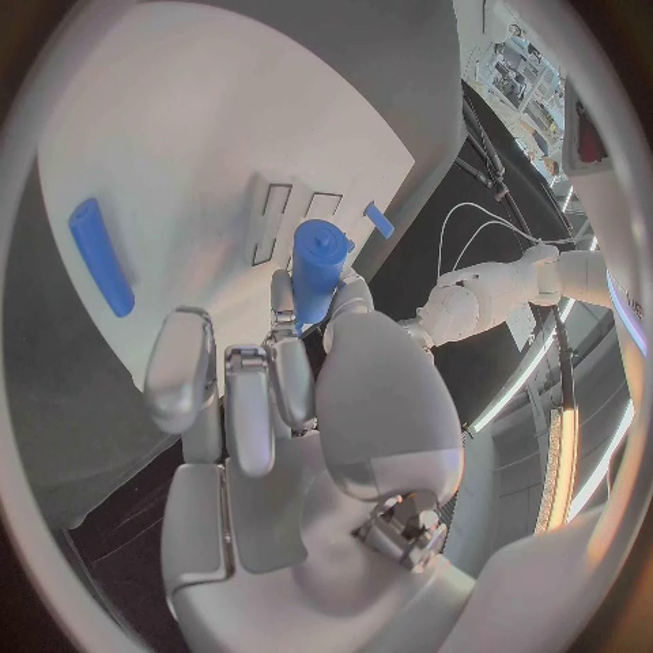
nearer item, pixel [467, 208] vs pixel [308, 172]:
Pixel [308, 172].
pixel [230, 207] camera range:
9 cm.
closer: pixel [367, 163] or pixel [464, 223]:
Pixel [367, 163].
